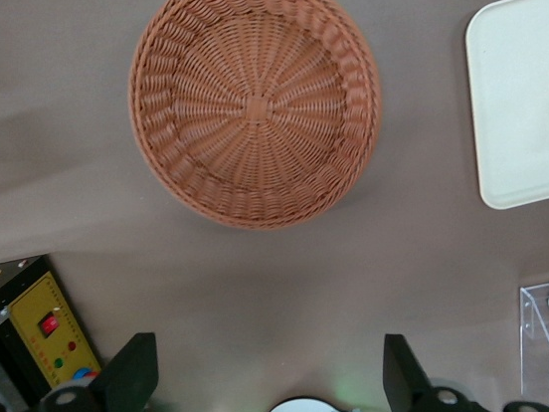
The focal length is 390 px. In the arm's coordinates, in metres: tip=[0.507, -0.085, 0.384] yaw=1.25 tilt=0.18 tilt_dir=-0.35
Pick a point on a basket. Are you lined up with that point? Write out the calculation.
Basket: at (256, 97)
Going straight down, the gripper lands at: (292, 160)
Error right in the image ≈ -0.044 m
Error up in the image ≈ 0.081 m
Image right, in the arm's axes = (cos(yaw), sin(yaw)) = (cos(1.25), sin(1.25)) = (0.315, 0.949)
Image up, in the arm's axes = (-sin(yaw), cos(yaw)) = (-0.949, 0.315)
Move = error right · image right + error up · image up = -0.044 · (0.315, 0.949) + 0.081 · (-0.949, 0.315) = (-0.091, -0.016) m
Goal = tip + move = (0.507, -0.085) + (-0.091, -0.016) = (0.416, -0.101) m
Distance to move = √((-0.091)² + (-0.016)²) = 0.092 m
Lined up (within 0.02 m)? 0.092 ≥ 0.02, so no
